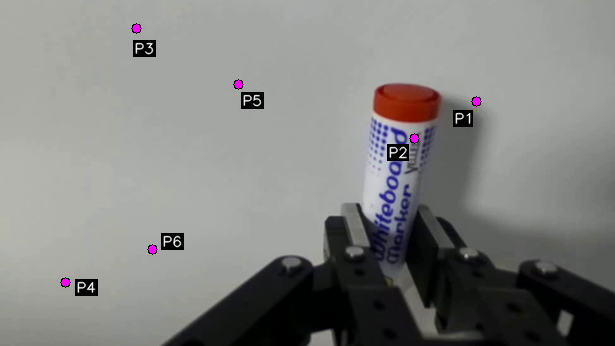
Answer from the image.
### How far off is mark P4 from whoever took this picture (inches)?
8.3 in.

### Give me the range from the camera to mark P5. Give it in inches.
6.2 in.

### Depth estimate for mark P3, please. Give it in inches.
5.7 in.

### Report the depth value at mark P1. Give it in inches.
6.4 in.

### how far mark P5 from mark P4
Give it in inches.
5.6 in.

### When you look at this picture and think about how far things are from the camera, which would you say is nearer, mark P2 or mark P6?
Mark P2.

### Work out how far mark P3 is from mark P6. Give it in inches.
4.0 in.

